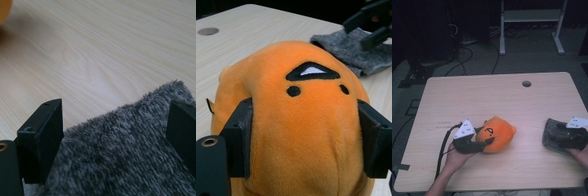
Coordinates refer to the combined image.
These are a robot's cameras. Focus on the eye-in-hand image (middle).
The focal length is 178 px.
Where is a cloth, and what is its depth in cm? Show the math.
Position in the image: (353, 51)
Edge pixels: (314, 35), (391, 64)
Size in the image = sqrt((391 - 314)^2 + (64 - 35)^2) = 82 px
True size ≈ 15.2 cm
Depth = focal length * true size / size in the image = 178 * 15.2 / 82 = 33.0 cm
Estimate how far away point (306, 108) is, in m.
0.076
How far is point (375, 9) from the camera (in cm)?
30.6
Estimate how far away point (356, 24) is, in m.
0.316
